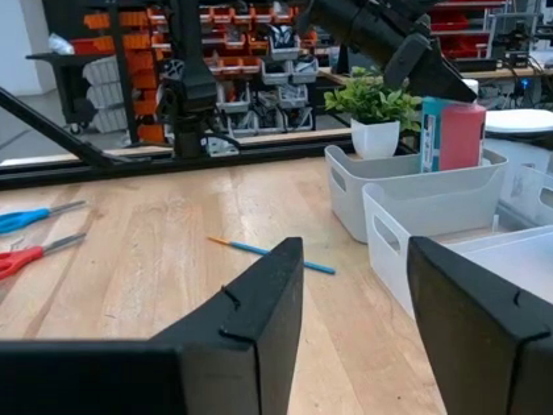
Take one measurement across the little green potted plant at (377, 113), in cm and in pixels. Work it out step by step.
Actual span ≈ 13.4 cm
Endpoints: (347, 79), (398, 138)
Apparent span = √((398 − 347)² + (138 − 79)²) = 78 px
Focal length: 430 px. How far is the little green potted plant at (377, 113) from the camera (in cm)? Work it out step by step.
Distance from the camera = focal length × actual span ÷ apparent span = 430 × 13.4 ÷ 78 = 73.9 cm
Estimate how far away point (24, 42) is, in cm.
449.0
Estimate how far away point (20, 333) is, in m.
0.354
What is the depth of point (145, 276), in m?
0.432
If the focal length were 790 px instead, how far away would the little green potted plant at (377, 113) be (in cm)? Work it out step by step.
Distance from the camera = focal length × actual span ÷ apparent span = 790 × 13.4 ÷ 78 = 135.7 cm
